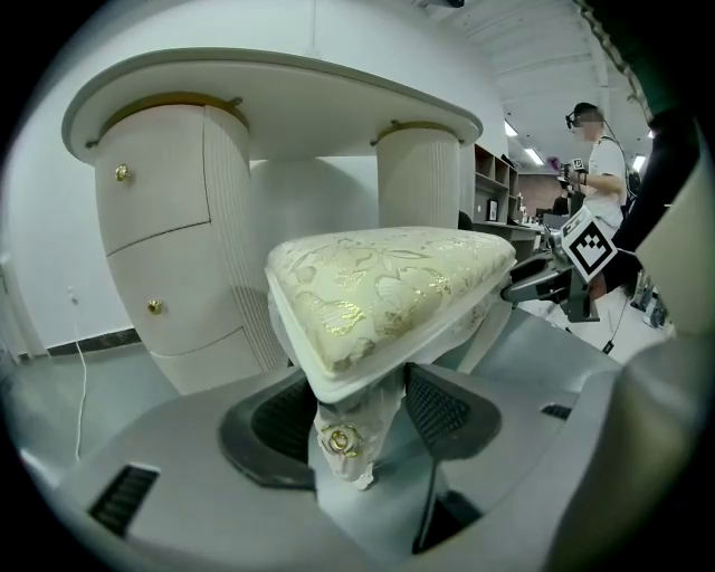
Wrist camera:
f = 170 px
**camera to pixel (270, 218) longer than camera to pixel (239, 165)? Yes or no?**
yes

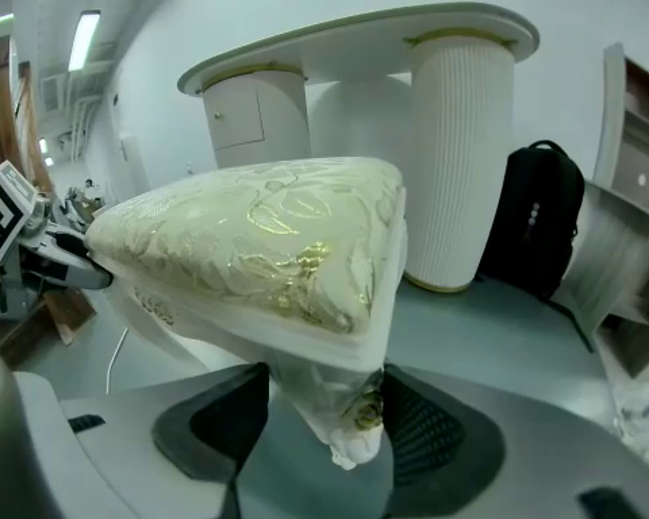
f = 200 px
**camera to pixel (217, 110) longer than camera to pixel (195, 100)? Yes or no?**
no

